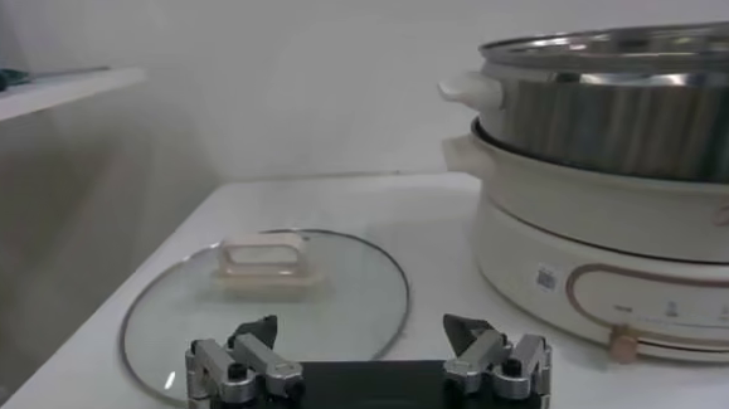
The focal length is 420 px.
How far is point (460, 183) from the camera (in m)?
0.67
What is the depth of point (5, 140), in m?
0.77
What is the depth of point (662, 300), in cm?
28.4
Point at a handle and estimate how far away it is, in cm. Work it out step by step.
Pixel: (471, 88)
Edge pixels: (440, 91), (502, 91)
Size in pixels = 502 - 440 = 62 px
True size ≈ 5.0 cm
Distance = focal length × true size / size in pixels = 420 × 5.0 / 62 = 33.9 cm
